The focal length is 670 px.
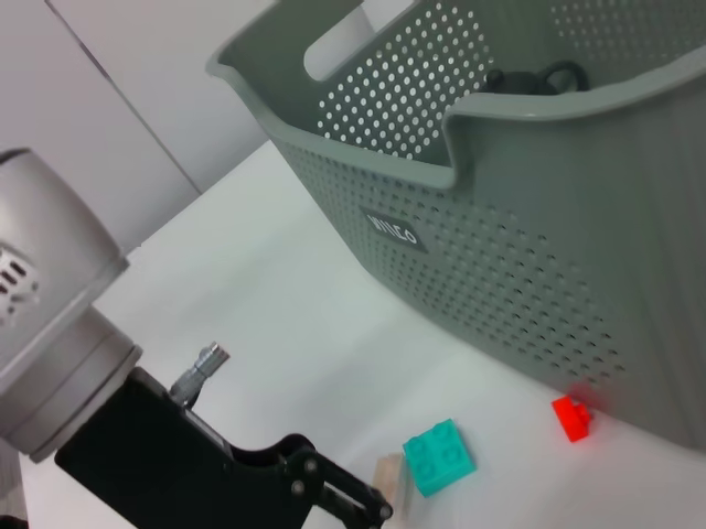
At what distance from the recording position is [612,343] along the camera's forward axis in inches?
10.37

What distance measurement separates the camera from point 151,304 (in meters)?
0.679

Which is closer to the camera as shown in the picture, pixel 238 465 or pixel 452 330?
pixel 238 465

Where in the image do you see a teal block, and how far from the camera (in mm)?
(438, 461), 354 mm

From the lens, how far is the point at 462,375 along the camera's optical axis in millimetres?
400

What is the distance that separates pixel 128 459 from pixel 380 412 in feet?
0.601

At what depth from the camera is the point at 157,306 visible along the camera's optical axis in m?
0.671

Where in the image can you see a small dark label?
(395,231)

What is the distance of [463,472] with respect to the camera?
0.348 meters

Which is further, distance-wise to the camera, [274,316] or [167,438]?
[274,316]

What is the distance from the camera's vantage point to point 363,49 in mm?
501

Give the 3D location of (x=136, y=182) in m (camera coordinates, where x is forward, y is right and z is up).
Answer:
(0.835, -0.277, 0.106)

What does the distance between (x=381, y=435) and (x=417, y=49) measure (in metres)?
0.297

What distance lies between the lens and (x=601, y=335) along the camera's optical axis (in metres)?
0.266

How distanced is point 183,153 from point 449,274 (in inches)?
23.72

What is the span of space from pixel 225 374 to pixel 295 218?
7.44 inches

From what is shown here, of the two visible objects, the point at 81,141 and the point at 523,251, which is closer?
the point at 523,251

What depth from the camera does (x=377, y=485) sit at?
366 millimetres

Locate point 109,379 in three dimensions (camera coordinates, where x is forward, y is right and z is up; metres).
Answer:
(0.259, -0.096, -0.043)
